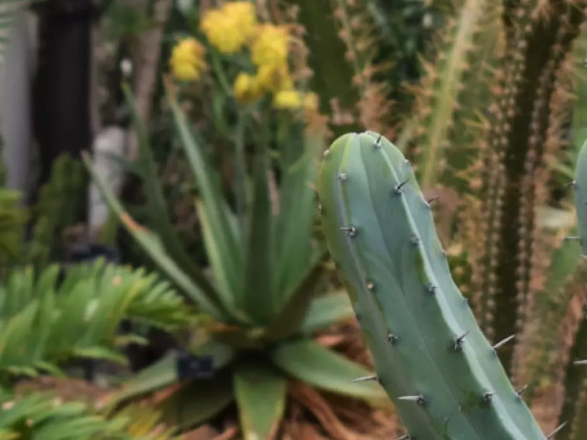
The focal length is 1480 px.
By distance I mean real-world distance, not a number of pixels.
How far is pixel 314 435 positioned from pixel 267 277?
51 centimetres

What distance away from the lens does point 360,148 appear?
1137 mm

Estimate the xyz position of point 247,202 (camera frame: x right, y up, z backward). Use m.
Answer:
(-0.14, 0.05, -4.55)

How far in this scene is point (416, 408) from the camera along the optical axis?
115 cm

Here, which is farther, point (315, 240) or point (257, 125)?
point (257, 125)

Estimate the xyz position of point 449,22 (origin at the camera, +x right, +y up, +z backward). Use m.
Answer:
(0.28, 0.36, -2.68)

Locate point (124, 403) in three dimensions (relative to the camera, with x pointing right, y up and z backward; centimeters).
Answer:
(-45, -50, -409)

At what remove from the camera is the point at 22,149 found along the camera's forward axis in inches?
239

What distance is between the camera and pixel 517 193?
7.20 feet

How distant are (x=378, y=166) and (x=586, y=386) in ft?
4.26

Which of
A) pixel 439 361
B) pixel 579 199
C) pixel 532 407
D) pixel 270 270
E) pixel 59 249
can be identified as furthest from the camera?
pixel 59 249

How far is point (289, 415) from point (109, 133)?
10.3 feet

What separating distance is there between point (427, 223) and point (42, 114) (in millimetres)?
5505

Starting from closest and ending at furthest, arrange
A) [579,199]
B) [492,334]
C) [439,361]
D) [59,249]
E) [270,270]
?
[439,361] < [579,199] < [492,334] < [270,270] < [59,249]

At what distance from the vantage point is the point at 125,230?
6547mm

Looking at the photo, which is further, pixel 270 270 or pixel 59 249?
pixel 59 249

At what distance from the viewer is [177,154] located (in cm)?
644

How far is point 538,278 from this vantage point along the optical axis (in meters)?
2.47

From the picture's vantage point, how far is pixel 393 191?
114cm

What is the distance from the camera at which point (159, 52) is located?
6671 millimetres

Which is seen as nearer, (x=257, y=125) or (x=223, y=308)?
(x=223, y=308)

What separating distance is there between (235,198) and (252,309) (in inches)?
83.2

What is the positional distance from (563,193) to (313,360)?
0.89 meters
